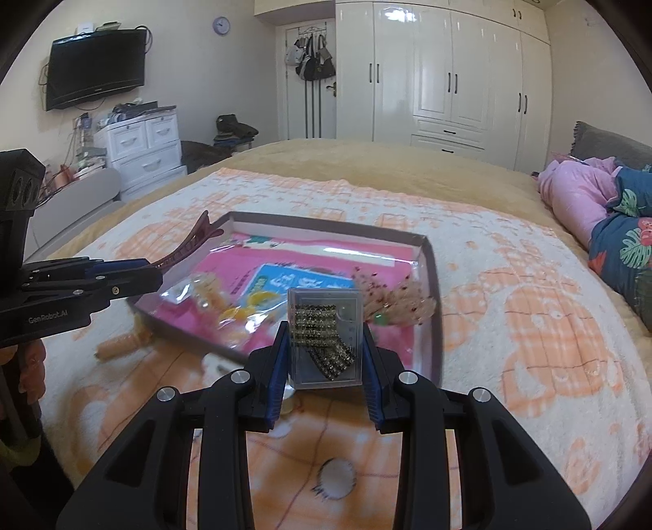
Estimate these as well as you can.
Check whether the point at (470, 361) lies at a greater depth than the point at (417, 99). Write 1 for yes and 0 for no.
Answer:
0
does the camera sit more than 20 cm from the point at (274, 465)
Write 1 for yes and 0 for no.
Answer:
0
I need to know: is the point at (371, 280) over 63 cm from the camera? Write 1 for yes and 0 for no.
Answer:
0
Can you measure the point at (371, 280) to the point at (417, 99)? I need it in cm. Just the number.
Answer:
254.9
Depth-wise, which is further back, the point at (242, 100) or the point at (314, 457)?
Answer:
point at (242, 100)
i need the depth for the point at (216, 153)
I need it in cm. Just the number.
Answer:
153.2
